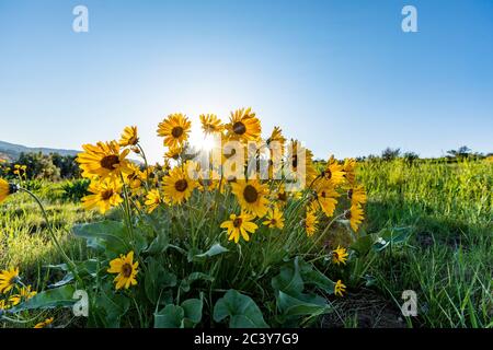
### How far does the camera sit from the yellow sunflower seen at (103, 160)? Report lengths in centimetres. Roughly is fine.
72

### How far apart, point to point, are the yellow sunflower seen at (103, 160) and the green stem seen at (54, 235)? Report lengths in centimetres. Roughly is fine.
15

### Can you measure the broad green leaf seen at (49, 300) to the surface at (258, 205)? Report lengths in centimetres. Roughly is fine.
39

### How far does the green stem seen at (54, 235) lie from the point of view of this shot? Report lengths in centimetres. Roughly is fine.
73

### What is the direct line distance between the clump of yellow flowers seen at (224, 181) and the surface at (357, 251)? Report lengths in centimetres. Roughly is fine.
35

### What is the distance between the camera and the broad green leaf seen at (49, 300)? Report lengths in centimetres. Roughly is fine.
76

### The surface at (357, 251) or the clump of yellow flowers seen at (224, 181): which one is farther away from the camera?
surface at (357, 251)

